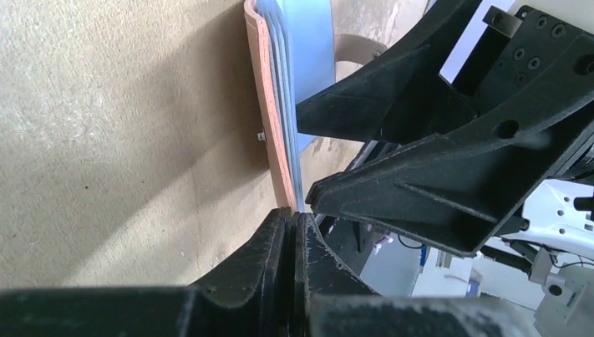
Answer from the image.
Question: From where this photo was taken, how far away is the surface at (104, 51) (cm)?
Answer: 12.1 cm.

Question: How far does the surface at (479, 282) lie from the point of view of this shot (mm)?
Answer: 2899 mm.

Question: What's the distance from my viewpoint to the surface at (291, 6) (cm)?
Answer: 19.8 cm.

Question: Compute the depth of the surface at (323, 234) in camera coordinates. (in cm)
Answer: 32.6 cm.

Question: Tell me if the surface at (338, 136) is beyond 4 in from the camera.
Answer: Yep.

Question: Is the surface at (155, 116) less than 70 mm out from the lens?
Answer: Nope.

